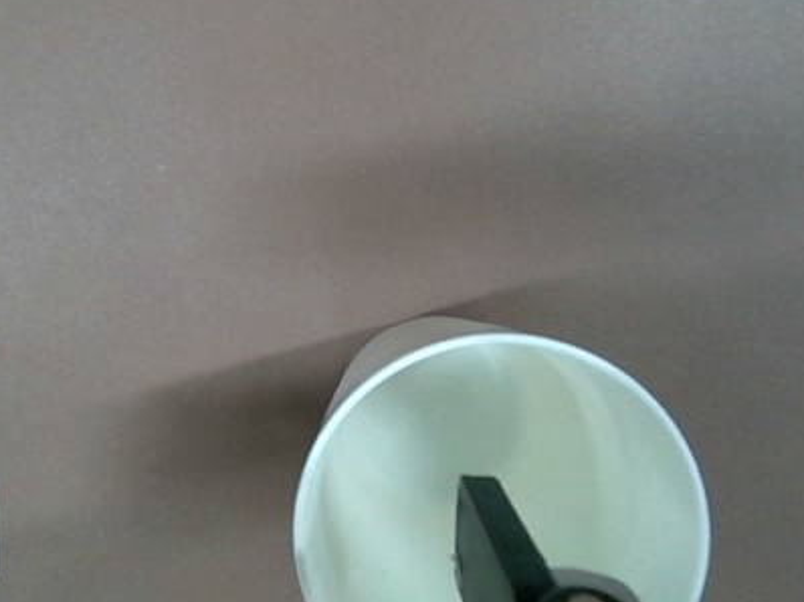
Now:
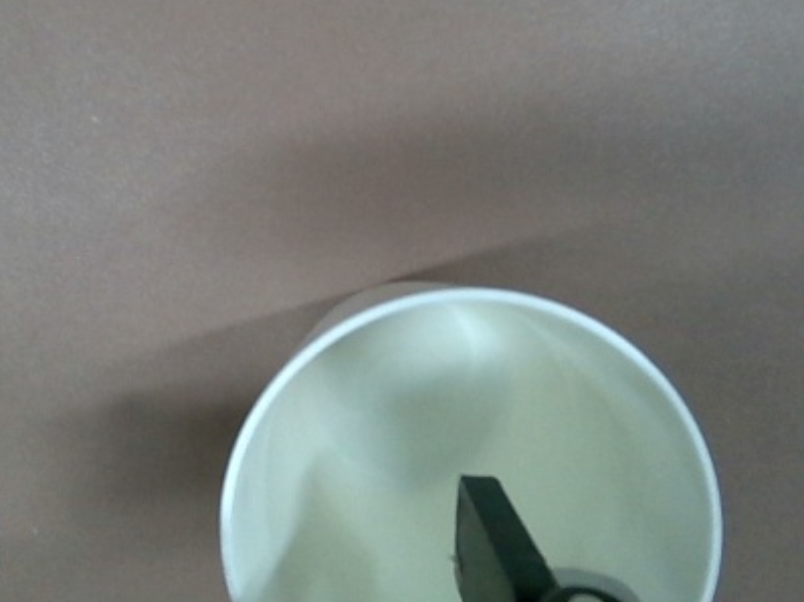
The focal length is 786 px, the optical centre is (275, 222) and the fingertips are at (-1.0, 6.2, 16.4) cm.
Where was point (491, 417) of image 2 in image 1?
[510, 439]
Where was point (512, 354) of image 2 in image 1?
[530, 383]
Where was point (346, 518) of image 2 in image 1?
[385, 526]
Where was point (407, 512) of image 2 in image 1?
[433, 521]
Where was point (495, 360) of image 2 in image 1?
[516, 390]
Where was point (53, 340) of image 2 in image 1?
[121, 363]
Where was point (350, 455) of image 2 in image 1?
[387, 473]
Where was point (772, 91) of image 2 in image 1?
[762, 119]
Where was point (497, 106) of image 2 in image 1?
[511, 138]
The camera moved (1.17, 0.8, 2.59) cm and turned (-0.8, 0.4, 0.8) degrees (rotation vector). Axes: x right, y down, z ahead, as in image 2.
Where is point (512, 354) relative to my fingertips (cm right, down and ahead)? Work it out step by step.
Match in image 1: (530, 383)
Lens distortion: small, but there's too little parallax to triangulate reliably
Depth by eye: about 19.3 cm
Right of the camera = (x - centre x) * depth / focal length = (512 - 275) * 19.3 / 786 = 5.8 cm
Down from the camera = (y - centre y) * depth / focal length = (354 - 222) * 19.3 / 786 = 3.2 cm
Offset = (right, down, depth) - fingertips = (5.8, 3.2, 19.3) - (-1.0, 6.2, 16.4) = (6.8, -3.0, 2.9) cm
Between the fingers? no
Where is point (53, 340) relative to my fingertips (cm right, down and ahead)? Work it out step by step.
Match in image 1: (121, 363)
Lens distortion: small
With the camera's turn undone = (121, 363) rotated by (0.8, -0.4, -0.8) degrees = (118, 354)
Shift in x = 118 - 53 = 65 px
Pixels from centre = 118 - 275 = -157 px
Depth = (focal length * move right - pixels from centre * move ahead) / shift = (786 * 1.17 - (-157) * 2.59) / 65 = (919.62 - (-406.63)) / 65 = 1326.25 / 65 = 20.4 cm
Right of the camera = (x - centre x) * depth / focal length = (53 - 275) * 20.4 / 786 = -5.8 cm
Down from the camera = (y - centre y) * depth / focal length = (340 - 222) * 20.4 / 786 = 3.1 cm
Offset = (right, down, depth) - fingertips = (-5.8, 3.1, 20.4) - (-1.0, 6.2, 16.4) = (-4.8, -3.1, 4.0) cm
Between the fingers? no
